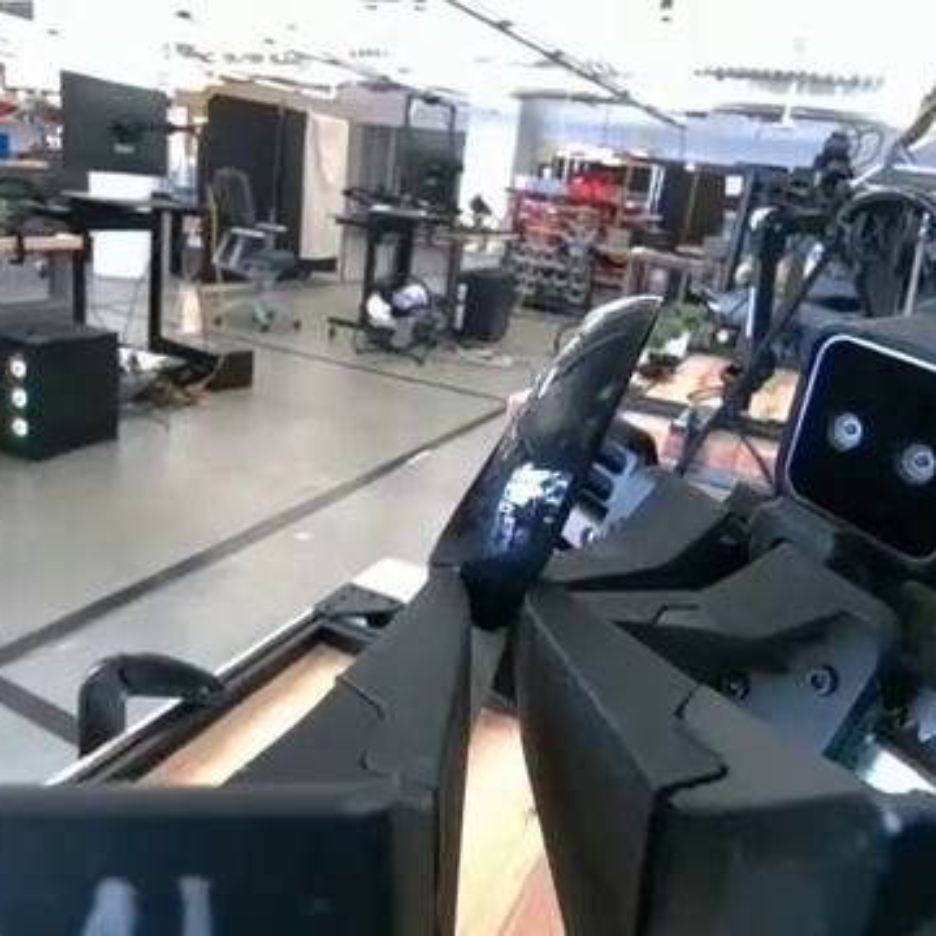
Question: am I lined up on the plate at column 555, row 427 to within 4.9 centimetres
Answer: yes

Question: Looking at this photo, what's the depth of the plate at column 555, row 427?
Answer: 11 centimetres

